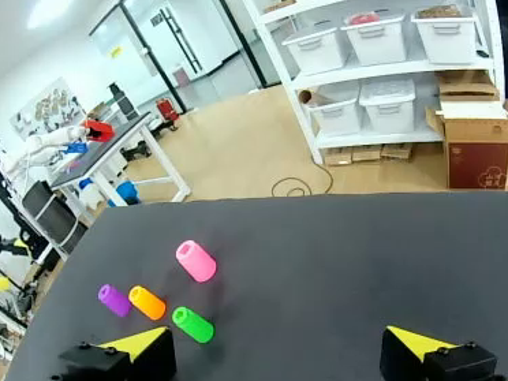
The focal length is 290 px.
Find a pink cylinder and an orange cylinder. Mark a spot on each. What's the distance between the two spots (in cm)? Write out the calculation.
Pink cylinder: pixel (201, 266), depth: about 39.8 cm
Orange cylinder: pixel (153, 307), depth: about 38.3 cm
Gap across the image: about 9.7 cm
Depth gap = 39.8 - 38.3 = 1.5 cm
Straight-line distance = sqrt(gap across the image^2 + depth gap^2) = sqrt(9.7^2 + 1.5^2) = 9.8 cm
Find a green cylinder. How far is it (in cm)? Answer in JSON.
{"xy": [198, 328], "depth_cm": 32.4}
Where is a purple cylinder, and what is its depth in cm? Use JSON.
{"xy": [109, 295], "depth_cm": 40.1}
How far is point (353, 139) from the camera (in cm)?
167.2
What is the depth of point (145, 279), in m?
0.477
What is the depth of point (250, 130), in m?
2.617
